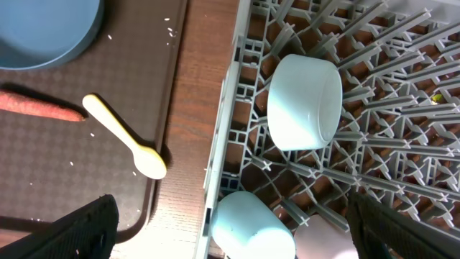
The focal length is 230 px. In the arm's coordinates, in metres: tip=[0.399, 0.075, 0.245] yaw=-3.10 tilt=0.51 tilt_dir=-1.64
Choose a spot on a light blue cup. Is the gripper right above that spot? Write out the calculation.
Light blue cup: pixel (48, 27)
Spot straight below the gripper: (219, 172)
Offset right in the image: about -0.247 m
Offset up in the image: about 0.197 m
Image right, in the arm's axes = (cos(yaw), sin(yaw)) = (cos(-3.10), sin(-3.10)) = (-0.999, -0.042)
Image up, in the arm's axes = (-sin(yaw), cos(yaw)) = (0.042, -0.999)
Move = offset right * image right + offset up * image up = -0.247 * (-0.999, -0.042) + 0.197 * (0.042, -0.999) = (0.255, -0.186) m
New position = tip + move = (0.399, 0.075) + (0.255, -0.186) = (0.654, -0.111) m
Distance to move = sqrt(0.255^2 + (-0.186)^2) = 0.316 m
Lined up (within 0.02 m)? 0.316 >= 0.02, so no
